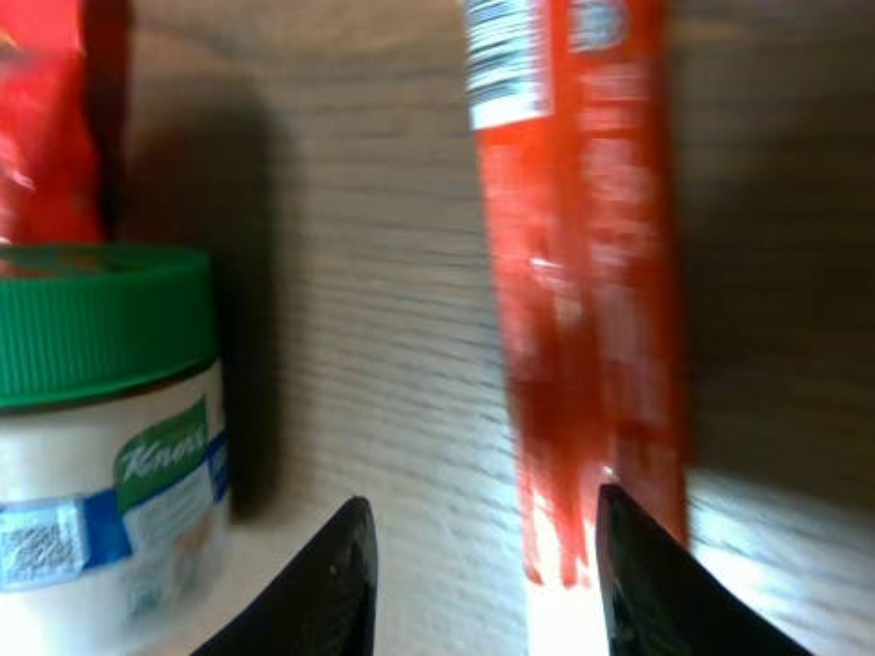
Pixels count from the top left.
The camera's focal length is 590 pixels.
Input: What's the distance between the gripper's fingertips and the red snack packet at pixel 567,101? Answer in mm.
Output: 71 mm.
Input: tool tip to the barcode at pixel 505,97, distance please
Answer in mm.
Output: 71 mm.
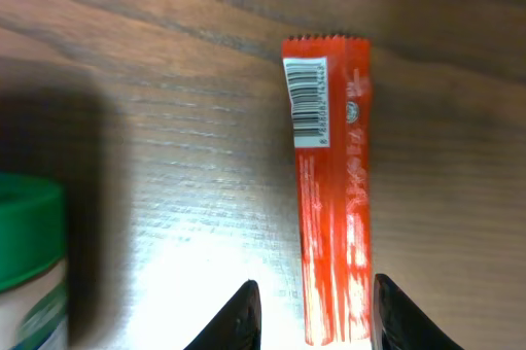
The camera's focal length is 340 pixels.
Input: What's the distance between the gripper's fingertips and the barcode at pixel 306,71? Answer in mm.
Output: 82 mm.
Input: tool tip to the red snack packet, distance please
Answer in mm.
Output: 85 mm.
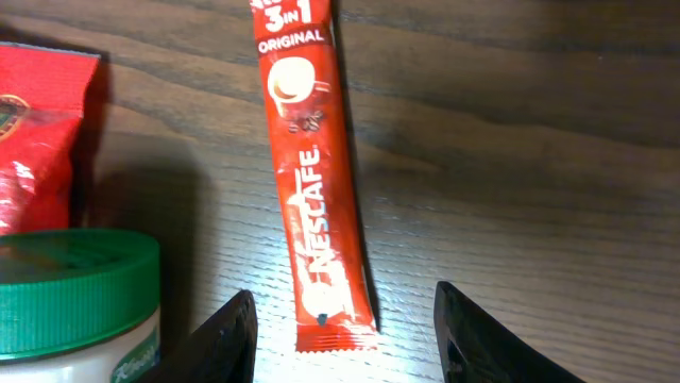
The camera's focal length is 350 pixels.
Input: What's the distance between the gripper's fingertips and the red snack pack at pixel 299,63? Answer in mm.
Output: 86 mm.
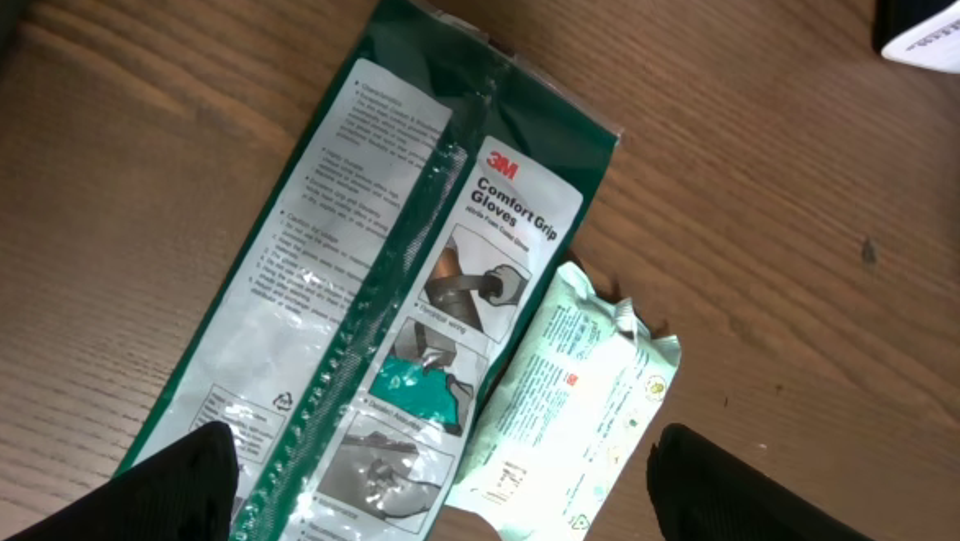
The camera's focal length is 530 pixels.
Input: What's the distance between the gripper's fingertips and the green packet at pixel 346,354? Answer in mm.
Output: 148 mm.
